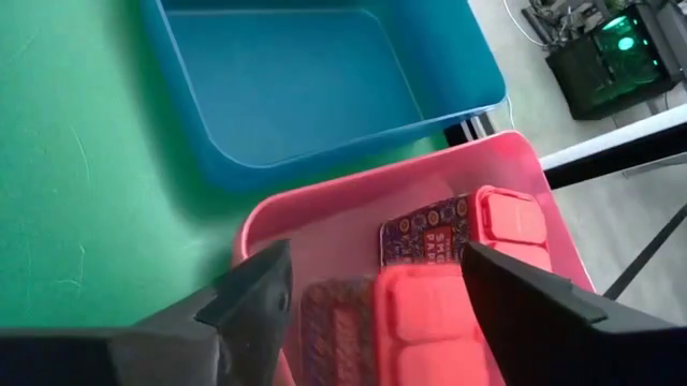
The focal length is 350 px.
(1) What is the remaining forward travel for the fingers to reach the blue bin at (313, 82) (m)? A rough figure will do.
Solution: 0.13 m along the approach axis.
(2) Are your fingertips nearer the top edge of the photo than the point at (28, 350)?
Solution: Yes.
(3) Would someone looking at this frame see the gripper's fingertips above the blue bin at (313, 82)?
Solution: No.
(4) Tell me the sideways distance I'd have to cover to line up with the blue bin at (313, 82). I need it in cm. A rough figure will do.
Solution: That's 3 cm left.
